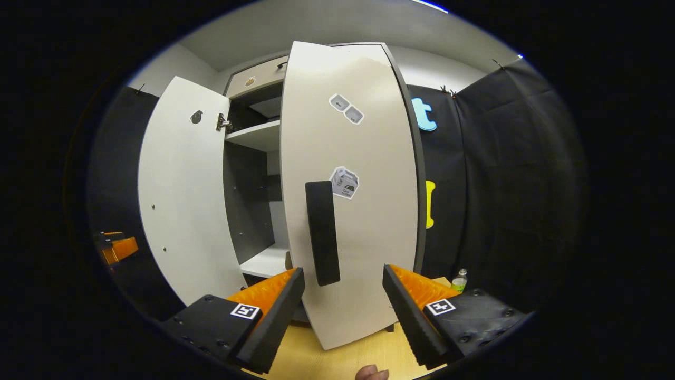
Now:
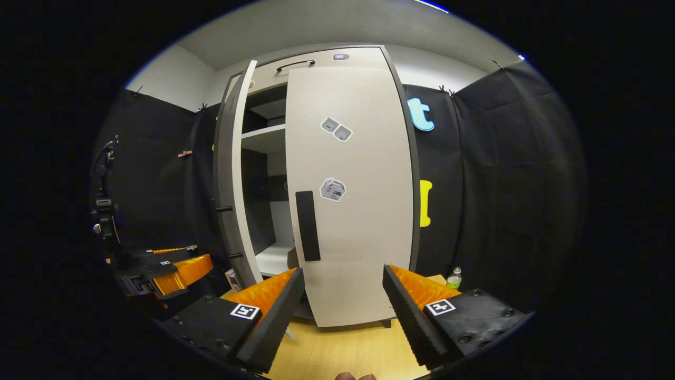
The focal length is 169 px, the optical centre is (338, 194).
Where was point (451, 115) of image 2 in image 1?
[453, 115]
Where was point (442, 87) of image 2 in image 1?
[443, 88]
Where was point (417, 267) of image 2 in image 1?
[423, 270]
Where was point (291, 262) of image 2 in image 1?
[288, 264]
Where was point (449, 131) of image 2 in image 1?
[451, 131]
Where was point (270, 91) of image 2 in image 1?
[271, 87]
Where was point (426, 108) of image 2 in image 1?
[428, 108]
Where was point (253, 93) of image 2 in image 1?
[254, 89]
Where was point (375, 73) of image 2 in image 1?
[376, 68]
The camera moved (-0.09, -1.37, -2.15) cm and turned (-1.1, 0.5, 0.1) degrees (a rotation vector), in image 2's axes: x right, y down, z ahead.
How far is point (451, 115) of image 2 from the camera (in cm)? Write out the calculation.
Same point in image 1: (453, 115)
Lens distortion: too large to triangulate
Depth by eye ≈ 93.5 cm
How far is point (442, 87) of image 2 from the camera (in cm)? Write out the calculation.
Same point in image 1: (443, 88)
Lens distortion: too large to triangulate
Depth by eye ≈ 93.3 cm
